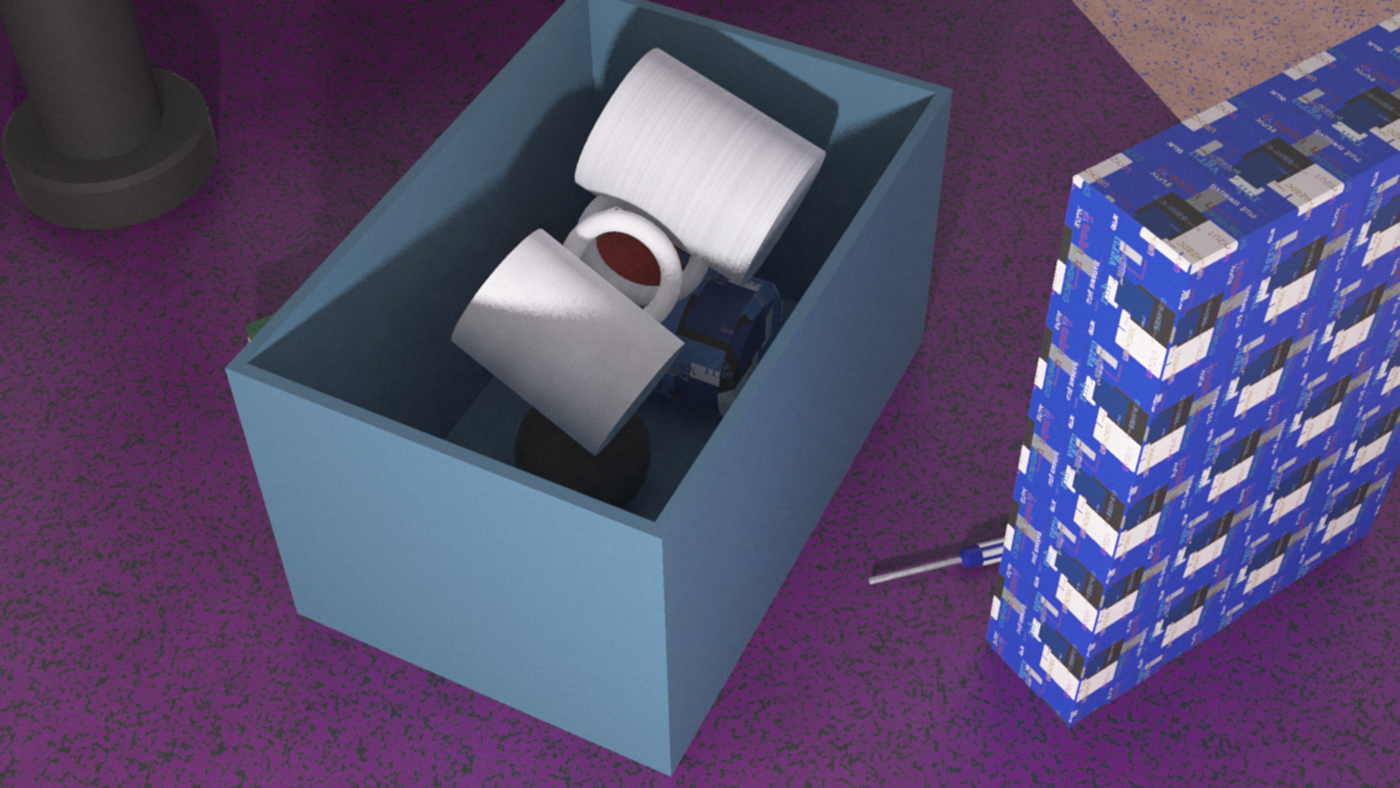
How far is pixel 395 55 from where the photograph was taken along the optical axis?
3.773ft

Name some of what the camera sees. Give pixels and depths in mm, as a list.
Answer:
- mug (694, 172): 821 mm

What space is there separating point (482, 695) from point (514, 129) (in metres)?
0.275

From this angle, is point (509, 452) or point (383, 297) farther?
point (509, 452)

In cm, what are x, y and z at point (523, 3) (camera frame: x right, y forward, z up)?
(-11.7, 118.7, 25.9)

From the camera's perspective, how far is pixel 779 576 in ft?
2.801

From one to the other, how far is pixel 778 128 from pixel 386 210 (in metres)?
0.186

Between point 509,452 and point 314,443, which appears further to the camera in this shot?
point 509,452

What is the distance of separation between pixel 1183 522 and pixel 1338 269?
0.126 m

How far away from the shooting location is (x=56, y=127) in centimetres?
101.5

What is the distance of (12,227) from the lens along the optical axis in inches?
41.01

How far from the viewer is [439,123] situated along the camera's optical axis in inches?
43.42

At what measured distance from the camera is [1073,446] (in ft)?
2.312

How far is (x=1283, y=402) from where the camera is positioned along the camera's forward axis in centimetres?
71.5

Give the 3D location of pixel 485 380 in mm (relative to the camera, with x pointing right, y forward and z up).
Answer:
(-113, 946, 7)

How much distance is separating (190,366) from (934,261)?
41.5cm

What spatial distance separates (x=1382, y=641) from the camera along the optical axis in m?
0.838

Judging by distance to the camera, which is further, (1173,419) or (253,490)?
(253,490)
